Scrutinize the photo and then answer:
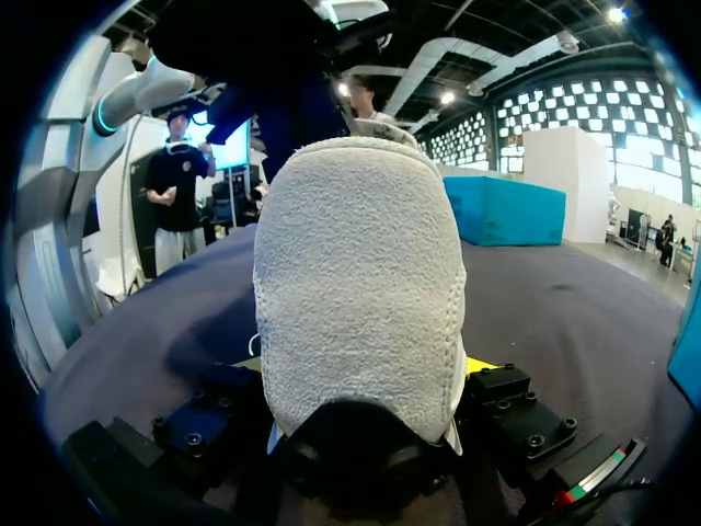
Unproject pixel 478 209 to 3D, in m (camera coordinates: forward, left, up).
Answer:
(0.406, -0.221, 0.117)

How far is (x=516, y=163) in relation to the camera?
4381 millimetres

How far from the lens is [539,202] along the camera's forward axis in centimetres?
39.7

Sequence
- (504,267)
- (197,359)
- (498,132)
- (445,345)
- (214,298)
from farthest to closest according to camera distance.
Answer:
(498,132), (504,267), (214,298), (197,359), (445,345)

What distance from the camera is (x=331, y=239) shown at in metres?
0.058

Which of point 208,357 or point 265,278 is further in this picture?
point 208,357

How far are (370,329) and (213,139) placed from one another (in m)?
0.153

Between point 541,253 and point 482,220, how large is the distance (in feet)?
0.493

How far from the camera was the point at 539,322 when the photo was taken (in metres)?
0.169

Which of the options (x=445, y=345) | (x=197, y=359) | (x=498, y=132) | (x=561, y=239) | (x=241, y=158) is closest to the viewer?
(x=445, y=345)

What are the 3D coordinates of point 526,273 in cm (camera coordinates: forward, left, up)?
(28.0, -23.6, -0.6)

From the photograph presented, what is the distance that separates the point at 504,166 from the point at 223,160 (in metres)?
5.991

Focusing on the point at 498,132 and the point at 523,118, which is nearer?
the point at 523,118

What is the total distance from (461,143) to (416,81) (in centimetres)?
235.3

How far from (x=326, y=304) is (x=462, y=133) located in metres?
7.344

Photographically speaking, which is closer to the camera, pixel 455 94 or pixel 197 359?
pixel 197 359

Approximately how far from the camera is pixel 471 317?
0.194 meters

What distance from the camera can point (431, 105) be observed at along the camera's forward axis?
5.273 meters

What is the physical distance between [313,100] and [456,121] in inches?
297.61

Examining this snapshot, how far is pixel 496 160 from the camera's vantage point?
4.878 m

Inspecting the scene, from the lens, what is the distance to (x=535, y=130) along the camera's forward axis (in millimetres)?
3522

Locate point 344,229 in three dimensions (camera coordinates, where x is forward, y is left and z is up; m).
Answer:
(0.058, 0.005, 0.010)

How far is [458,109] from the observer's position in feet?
16.654
